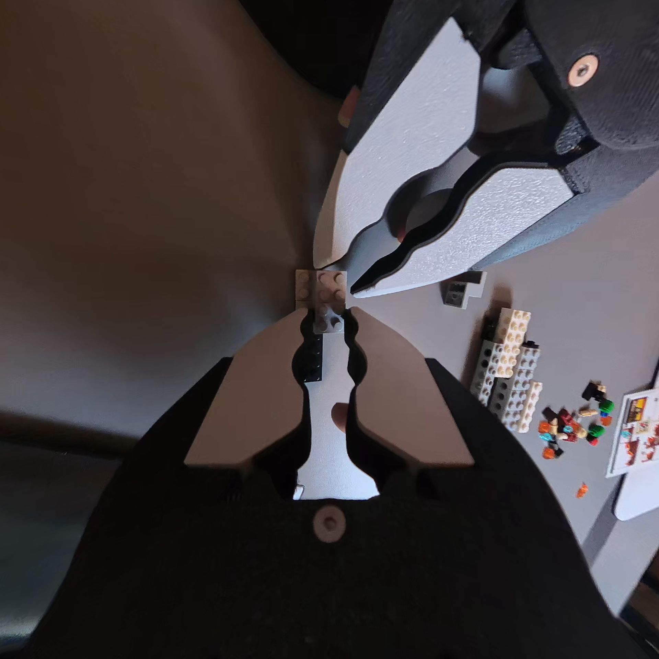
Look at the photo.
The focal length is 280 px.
From where this photo was taken, how far away is point 468,483, in metres? Just the number.
=> 0.060
From where this photo was taken, how far away is point 293,33, in metres? Just the number.
=> 0.115
From where this photo was taken, how far away is the booklet located at 638,435, in metres? Just the number.
=> 0.291
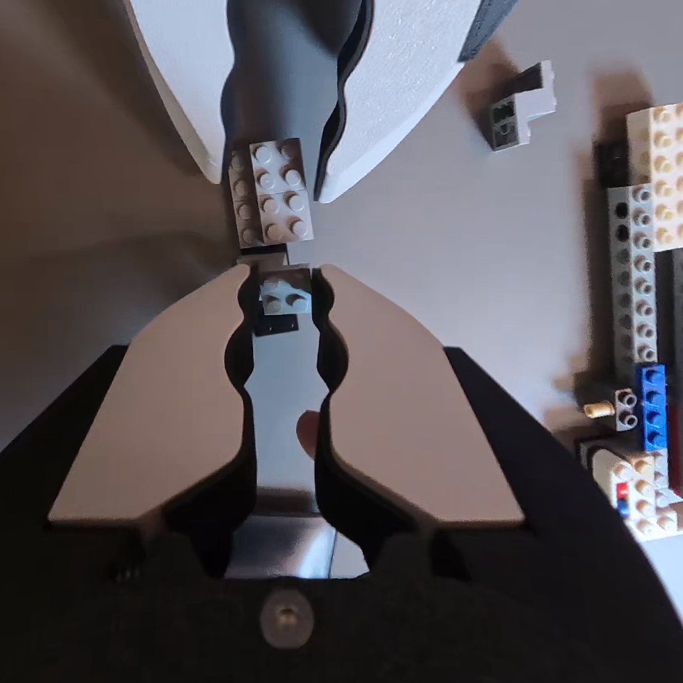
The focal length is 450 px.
From where this photo was taken, how far away is the assembly located at 282,192, in metres? Just the number.
=> 0.138
From where this photo was taken, how far away is the small grey studded plate located at 285,295, in metres? Just the number.
=> 0.139
From where this photo was taken, how far away is point 583,209, in metres? Just the number.
=> 0.176
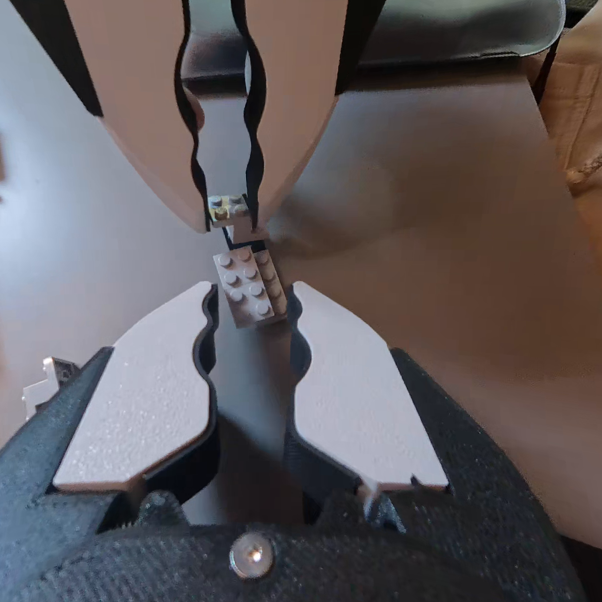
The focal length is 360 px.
From where this photo was taken, how far away is the small grey brick assembly located at 245,286, in metres? Just the number.
=> 0.143
From where this photo was taken, how far away is the grey table located at 86,235, in metres? Just the number.
=> 0.156
From where this photo was taken, how far away is the plate located at 228,207, in metres? Just the number.
=> 0.143
